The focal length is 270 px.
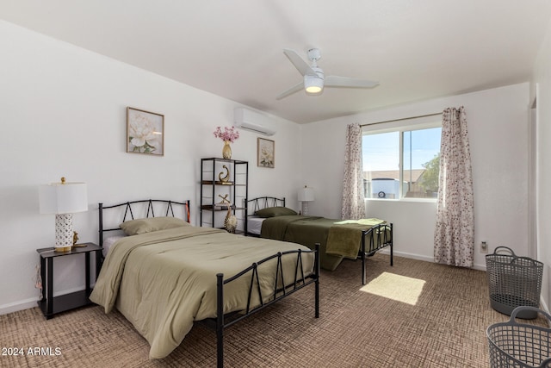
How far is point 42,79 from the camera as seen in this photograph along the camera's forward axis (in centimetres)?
270

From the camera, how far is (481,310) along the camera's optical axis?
107 inches

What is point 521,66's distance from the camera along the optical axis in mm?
3268

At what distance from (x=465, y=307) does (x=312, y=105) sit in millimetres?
3581

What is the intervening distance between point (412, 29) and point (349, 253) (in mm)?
2532

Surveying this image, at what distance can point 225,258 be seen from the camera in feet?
7.11

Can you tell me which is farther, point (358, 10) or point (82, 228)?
point (82, 228)

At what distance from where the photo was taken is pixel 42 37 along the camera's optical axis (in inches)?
106

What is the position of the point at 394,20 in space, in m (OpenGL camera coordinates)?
(1.04, 1.43, -2.38)

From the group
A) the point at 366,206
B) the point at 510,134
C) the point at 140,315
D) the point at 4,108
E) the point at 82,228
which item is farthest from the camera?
the point at 366,206

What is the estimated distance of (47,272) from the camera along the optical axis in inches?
97.6

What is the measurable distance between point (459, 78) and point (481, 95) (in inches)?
30.2

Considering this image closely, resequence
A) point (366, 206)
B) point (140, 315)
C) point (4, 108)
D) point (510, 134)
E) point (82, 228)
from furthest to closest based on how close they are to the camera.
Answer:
point (366, 206)
point (510, 134)
point (82, 228)
point (4, 108)
point (140, 315)

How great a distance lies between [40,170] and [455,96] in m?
5.49

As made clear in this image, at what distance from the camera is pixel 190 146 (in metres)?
4.01

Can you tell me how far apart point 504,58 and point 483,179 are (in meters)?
1.76

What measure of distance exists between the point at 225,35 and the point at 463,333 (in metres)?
3.41

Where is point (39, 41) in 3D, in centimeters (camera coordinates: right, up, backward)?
(-231, 139, -266)

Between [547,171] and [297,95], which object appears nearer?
[547,171]

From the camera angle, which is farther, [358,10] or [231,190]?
[231,190]

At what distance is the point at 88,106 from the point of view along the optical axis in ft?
9.79

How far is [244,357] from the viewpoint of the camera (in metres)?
1.92

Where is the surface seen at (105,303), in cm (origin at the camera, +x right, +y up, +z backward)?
(-150, -106, -241)
